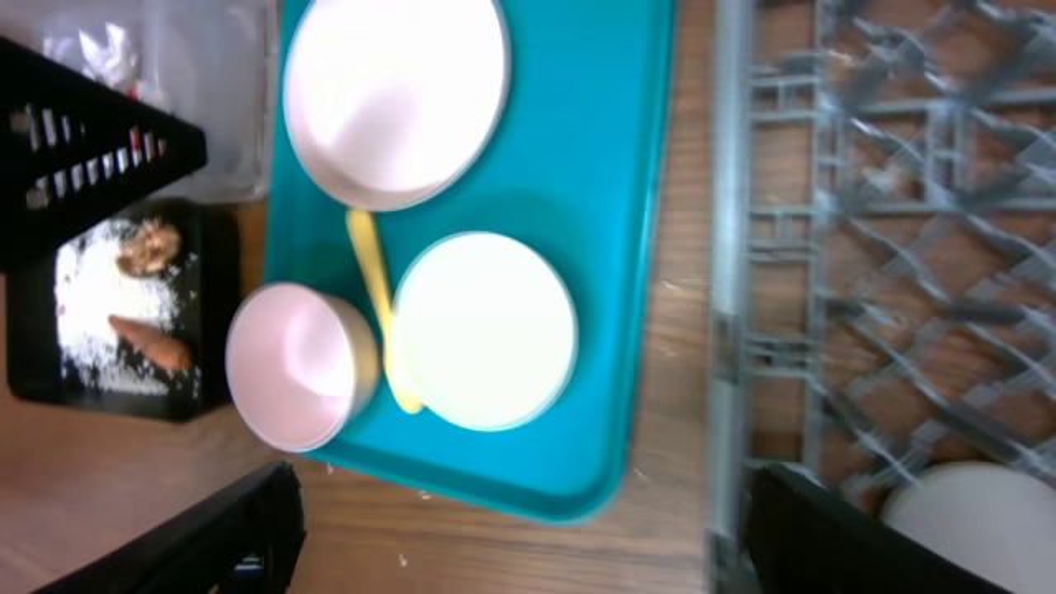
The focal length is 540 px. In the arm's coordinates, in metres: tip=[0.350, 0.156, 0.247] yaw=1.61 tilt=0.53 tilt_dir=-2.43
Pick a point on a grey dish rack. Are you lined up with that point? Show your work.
Grey dish rack: pixel (900, 113)
Where the gripper would land: (665, 342)
Error right in the picture ~ 0.119 m
Error up in the picture ~ 0.125 m
Picture right, in the arm's axes = (cos(yaw), sin(yaw)) = (cos(1.61), sin(1.61)) = (-0.039, 0.999)
Picture up, in the arm's axes = (-sin(yaw), cos(yaw)) = (-0.999, -0.039)
Move = error right * picture right + error up * picture up = 0.119 * (-0.039, 0.999) + 0.125 * (-0.999, -0.039) = (-0.130, 0.114) m
Goal = tip + move = (0.350, 0.156) + (-0.130, 0.114) = (0.220, 0.270) m
Length of the move = sqrt((-0.130)**2 + 0.114**2) = 0.173 m
Lined up (within 0.02 m)? 0.173 >= 0.02, so no
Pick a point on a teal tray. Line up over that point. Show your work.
Teal tray: pixel (558, 187)
Where the gripper would land: (665, 342)
Error right in the picture ~ -0.069 m
Error up in the picture ~ 0.100 m
Picture right, in the arm's axes = (cos(yaw), sin(yaw)) = (cos(1.61), sin(1.61)) = (-0.039, 0.999)
Picture up, in the arm's axes = (-sin(yaw), cos(yaw)) = (-0.999, -0.039)
Move = error right * picture right + error up * picture up = -0.069 * (-0.039, 0.999) + 0.100 * (-0.999, -0.039) = (-0.097, -0.073) m
Goal = tip + move = (0.350, 0.156) + (-0.097, -0.073) = (0.253, 0.083) m
Length of the move = sqrt((-0.097)**2 + (-0.073)**2) = 0.121 m
Already lined up (within 0.02 m)? 0.121 >= 0.02, so no
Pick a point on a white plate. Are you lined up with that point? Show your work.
White plate: pixel (398, 66)
Where the gripper would land: (665, 342)
Error right in the picture ~ -0.192 m
Error up in the picture ~ 0.196 m
Picture right, in the arm's axes = (cos(yaw), sin(yaw)) = (cos(1.61), sin(1.61)) = (-0.039, 0.999)
Picture up, in the arm's axes = (-sin(yaw), cos(yaw)) = (-0.999, -0.039)
Move = error right * picture right + error up * picture up = -0.192 * (-0.039, 0.999) + 0.196 * (-0.999, -0.039) = (-0.188, -0.199) m
Goal = tip + move = (0.350, 0.156) + (-0.188, -0.199) = (0.162, -0.043) m
Length of the move = sqrt((-0.188)**2 + (-0.199)**2) = 0.274 m
Lined up (within 0.02 m)? 0.274 >= 0.02, so no
